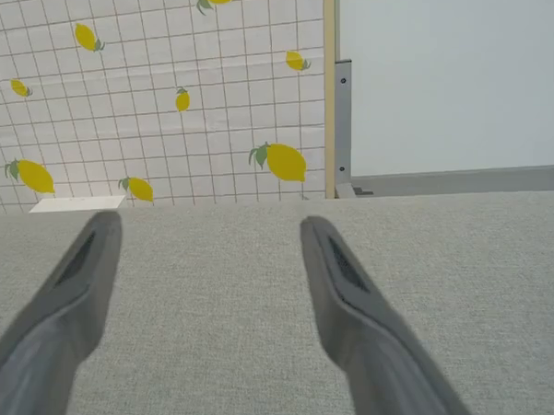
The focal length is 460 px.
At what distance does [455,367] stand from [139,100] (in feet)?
2.698

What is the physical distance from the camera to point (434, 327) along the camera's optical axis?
299 mm

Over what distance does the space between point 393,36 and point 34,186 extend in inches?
35.48

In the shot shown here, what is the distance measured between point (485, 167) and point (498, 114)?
13.1 centimetres

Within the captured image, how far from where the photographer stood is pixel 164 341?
0.949 ft

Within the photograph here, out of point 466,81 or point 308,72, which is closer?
point 308,72

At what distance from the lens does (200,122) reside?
0.947 m

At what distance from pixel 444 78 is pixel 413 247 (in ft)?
2.690

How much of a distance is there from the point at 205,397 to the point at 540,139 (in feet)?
3.728

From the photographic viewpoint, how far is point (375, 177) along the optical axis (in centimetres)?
120.5

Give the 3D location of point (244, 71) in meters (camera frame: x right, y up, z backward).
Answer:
(-0.063, 0.271, -0.897)

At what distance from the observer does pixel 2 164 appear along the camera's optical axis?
100.1cm

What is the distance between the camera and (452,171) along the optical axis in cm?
119.6

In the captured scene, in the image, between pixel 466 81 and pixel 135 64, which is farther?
pixel 466 81

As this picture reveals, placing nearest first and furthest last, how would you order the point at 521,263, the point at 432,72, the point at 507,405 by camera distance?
1. the point at 507,405
2. the point at 521,263
3. the point at 432,72

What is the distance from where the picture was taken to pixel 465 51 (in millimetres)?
1058

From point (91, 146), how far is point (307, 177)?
1.595 feet

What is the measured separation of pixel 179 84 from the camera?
0.909m

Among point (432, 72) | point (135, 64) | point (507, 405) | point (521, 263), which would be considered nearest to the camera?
point (507, 405)

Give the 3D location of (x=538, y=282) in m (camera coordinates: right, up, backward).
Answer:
(0.171, -0.049, -0.337)

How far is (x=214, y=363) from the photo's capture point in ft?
0.900

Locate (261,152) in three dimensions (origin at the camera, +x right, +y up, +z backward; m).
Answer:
(-0.034, 0.117, -0.977)
